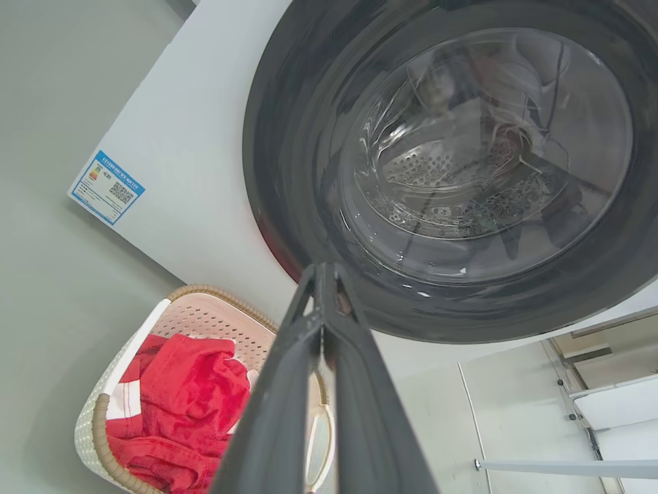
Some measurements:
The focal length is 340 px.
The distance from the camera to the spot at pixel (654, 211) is 33.4 cm.
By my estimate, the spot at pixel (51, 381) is 38.6 cm from the camera.
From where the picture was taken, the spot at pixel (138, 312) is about 51.3 cm away.
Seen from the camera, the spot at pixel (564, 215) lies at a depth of 39.6 cm.
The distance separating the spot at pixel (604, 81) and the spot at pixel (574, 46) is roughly 4.3 cm.
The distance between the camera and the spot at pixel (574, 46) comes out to 27.0 cm.
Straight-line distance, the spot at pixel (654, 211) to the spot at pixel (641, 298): 13.5 cm.
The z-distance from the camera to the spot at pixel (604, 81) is 28.2 cm.
